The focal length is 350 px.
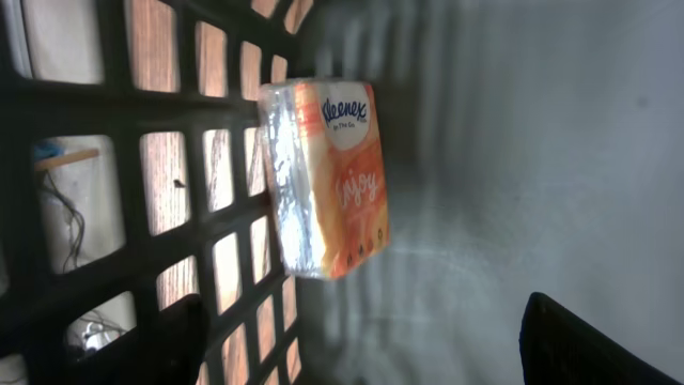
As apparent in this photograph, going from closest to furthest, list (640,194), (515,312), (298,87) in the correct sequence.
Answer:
(298,87) → (640,194) → (515,312)

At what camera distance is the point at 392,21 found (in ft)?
0.511

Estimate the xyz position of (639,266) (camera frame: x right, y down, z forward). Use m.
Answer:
(0.135, 0.033, 0.156)

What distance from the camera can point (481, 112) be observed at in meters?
0.156

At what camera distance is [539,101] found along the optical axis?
0.494 ft

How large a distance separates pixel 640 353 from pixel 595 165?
94 millimetres

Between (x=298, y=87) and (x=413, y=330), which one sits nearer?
(x=298, y=87)

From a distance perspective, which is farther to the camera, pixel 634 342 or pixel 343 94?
pixel 634 342

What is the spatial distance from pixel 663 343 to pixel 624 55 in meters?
0.133

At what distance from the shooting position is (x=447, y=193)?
166mm

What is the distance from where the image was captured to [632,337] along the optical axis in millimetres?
163

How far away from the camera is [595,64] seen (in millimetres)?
144

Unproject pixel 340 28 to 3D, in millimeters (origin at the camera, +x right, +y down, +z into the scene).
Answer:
(-1, -76, 160)

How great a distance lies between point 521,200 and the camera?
0.526ft

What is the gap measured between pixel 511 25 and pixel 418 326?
0.492 ft

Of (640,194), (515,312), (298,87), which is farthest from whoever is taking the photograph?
(515,312)

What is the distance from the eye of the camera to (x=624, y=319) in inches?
6.37

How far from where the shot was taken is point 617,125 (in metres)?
0.147

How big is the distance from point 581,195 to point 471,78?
72mm

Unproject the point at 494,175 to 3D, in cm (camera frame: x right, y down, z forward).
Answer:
(7.0, -0.8, 16.0)

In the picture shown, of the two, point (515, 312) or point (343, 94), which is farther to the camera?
point (515, 312)

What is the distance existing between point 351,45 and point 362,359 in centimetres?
16.4
